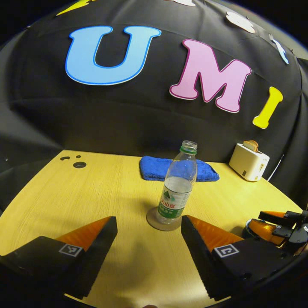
- camera depth of pixel (250, 189): 20.1 inches
- camera depth of pixel (231, 100): 19.2 inches
- camera depth of pixel (96, 155): 22.6 inches
- camera depth of pixel (235, 76): 16.6 inches
- camera depth of pixel (250, 167): 22.7 inches
- camera depth of pixel (59, 179): 14.6 inches
- depth reading for pixel (124, 163): 22.1 inches
- spatial distance pixel (96, 155) to pixel (250, 167): 29.8 inches
